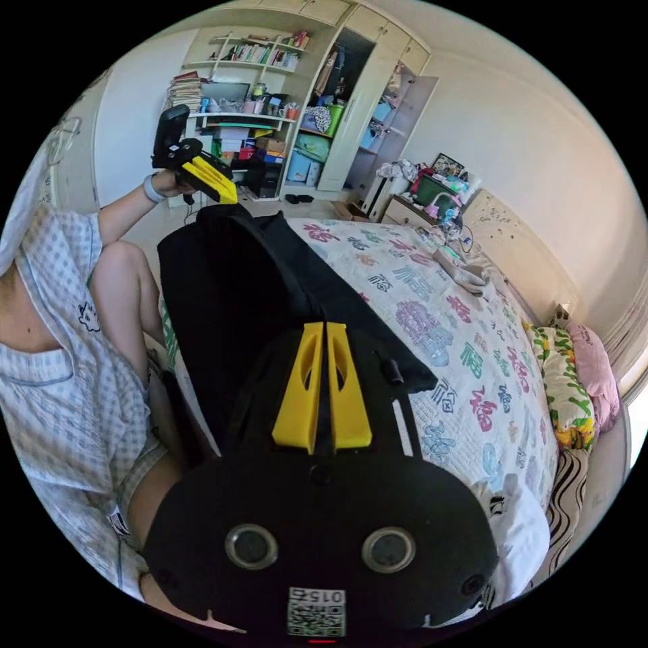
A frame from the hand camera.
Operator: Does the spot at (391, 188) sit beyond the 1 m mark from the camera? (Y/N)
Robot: Y
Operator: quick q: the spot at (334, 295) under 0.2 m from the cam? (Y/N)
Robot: N
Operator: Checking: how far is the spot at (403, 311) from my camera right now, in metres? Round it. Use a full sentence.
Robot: From the lens, the spot at (403, 311) is about 0.45 m away.
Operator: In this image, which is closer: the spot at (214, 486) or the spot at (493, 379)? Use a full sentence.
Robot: Comparing the spot at (214, 486) and the spot at (493, 379), the smaller distance from the camera belongs to the spot at (214, 486).
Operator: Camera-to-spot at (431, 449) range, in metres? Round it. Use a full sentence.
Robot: Looking through the camera, the spot at (431, 449) is about 0.26 m away.
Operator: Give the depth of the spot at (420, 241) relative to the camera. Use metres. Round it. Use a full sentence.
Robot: The picture puts the spot at (420, 241) at a depth of 0.89 m.
